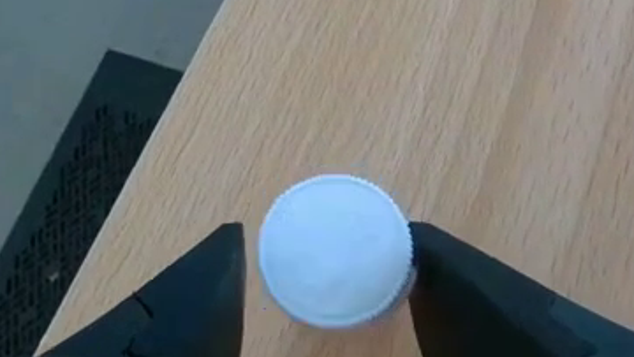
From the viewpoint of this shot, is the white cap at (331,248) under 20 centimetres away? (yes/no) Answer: yes
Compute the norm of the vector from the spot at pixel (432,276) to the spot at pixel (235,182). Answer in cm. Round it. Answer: 8
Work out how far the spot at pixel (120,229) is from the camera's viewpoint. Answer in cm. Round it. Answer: 16
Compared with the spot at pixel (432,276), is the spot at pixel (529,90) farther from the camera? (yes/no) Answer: yes
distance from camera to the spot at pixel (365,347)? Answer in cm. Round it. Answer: 15
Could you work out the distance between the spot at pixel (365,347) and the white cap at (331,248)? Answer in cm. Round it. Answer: 7
